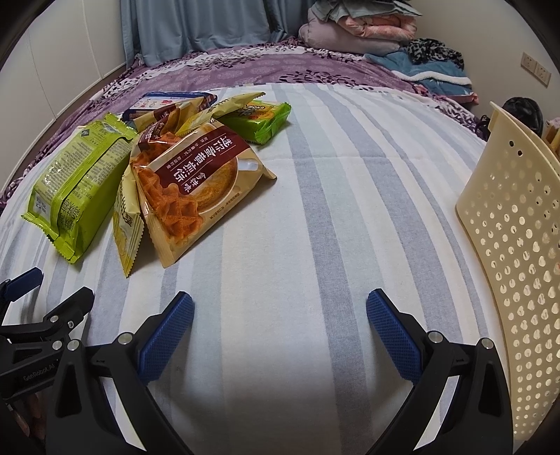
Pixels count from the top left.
[INFO] measured distance the surface at column 294, row 387 to the surface at column 209, row 261: 8.7 cm
[INFO] the surface at column 361, row 68 depth (from camera): 67.3 cm
[INFO] the surface at column 335, row 344 z-depth: 9.8 cm
[INFO] the surface at column 252, row 341/the surface at column 237, row 204 farther from lens: the surface at column 237, row 204
[INFO] depth reading for the surface at column 349, row 100: 29.6 cm
[INFO] the surface at column 294, row 387 or the surface at column 209, row 261 nearer camera: the surface at column 294, row 387
